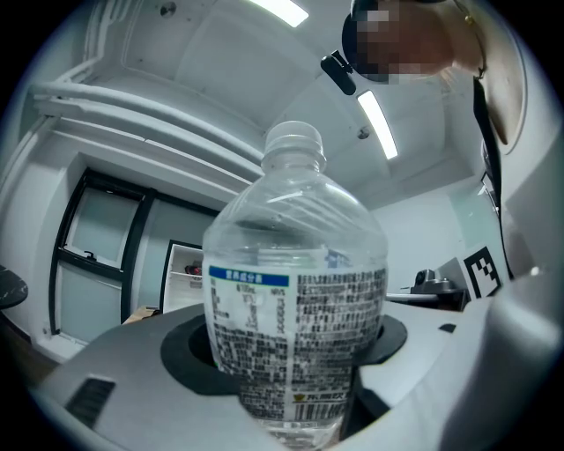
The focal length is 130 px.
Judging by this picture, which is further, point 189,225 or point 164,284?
point 189,225

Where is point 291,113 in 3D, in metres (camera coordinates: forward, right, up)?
(1.639, 0.121, 1.708)

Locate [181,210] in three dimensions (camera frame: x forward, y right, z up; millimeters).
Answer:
(1279, -1137, 175)

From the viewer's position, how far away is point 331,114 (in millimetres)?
1630

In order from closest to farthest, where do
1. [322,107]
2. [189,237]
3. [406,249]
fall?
1. [189,237]
2. [322,107]
3. [406,249]

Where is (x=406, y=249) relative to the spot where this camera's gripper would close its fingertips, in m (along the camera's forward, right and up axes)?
(1.777, 2.238, -0.370)

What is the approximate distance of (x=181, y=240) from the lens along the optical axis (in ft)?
3.935

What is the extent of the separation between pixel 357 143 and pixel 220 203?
2.514 metres

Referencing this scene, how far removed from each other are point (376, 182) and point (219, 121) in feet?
11.298

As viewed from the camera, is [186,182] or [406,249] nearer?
[186,182]

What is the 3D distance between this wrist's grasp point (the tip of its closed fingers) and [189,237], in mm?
1548

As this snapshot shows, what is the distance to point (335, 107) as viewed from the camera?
59.78 inches

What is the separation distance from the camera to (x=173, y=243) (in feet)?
2.009

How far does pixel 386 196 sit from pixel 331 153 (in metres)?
1.582

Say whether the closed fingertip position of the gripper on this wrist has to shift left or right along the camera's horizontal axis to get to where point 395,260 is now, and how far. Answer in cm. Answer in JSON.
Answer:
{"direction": "right", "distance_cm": 206.5}

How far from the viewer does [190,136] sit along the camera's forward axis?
83.7 centimetres

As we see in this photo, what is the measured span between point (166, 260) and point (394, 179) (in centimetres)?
388.7

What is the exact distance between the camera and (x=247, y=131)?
5.370ft

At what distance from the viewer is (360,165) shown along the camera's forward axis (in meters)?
2.488

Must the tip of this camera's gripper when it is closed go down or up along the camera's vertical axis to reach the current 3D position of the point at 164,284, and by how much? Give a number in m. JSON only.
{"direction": "down", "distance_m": 0.247}

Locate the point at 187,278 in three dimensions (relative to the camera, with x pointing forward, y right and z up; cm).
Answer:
(75.9, -65.5, -35.8)

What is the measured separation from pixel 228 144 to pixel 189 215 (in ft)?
3.060

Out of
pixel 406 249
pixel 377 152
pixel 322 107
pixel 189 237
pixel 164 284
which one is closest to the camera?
pixel 164 284

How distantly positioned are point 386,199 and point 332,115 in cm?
208.1

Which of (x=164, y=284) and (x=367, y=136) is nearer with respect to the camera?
(x=164, y=284)

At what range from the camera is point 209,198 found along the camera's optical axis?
1238 mm

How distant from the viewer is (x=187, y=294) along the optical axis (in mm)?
726
